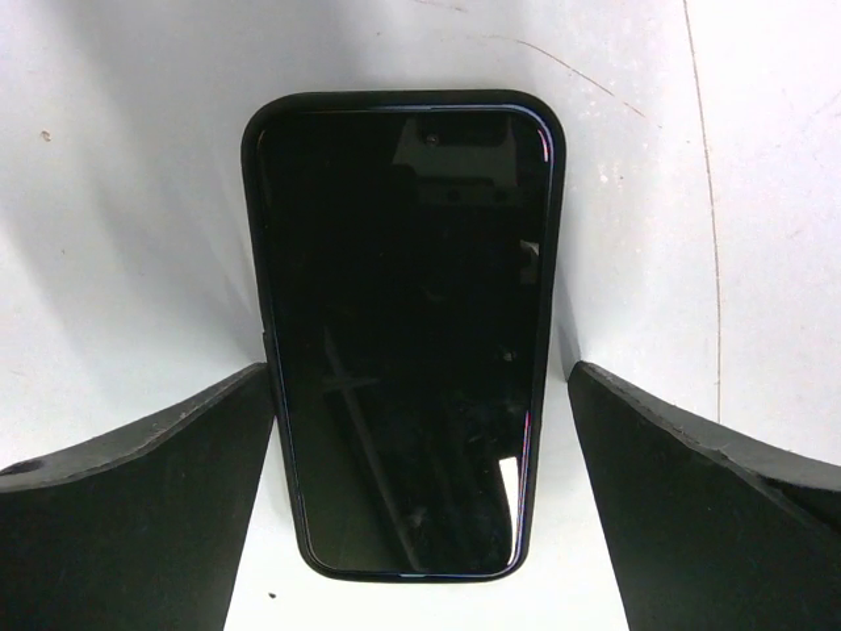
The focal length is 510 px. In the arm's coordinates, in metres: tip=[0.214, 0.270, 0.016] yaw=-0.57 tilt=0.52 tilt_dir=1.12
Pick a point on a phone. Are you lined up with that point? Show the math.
Phone: at (408, 329)
Spot straight below the gripper: (418, 369)
Offset right in the picture ≈ -0.002 m
Offset up in the picture ≈ 0.016 m
Picture right, in the arm's axes = (cos(yaw), sin(yaw)) = (cos(-0.57), sin(-0.57)) = (0.842, -0.540)
Picture up, in the arm's axes = (-sin(yaw), cos(yaw)) = (0.540, 0.842)
Move = offset right * picture right + offset up * picture up = -0.002 * (0.842, -0.540) + 0.016 * (0.540, 0.842) = (0.007, 0.015) m
Target = tip + move = (0.214, 0.270) + (0.007, 0.015) = (0.221, 0.285) m
Distance to move = sqrt(0.007^2 + 0.015^2) = 0.017 m
Lined up (within 0.02 m)? 0.017 < 0.02, so yes
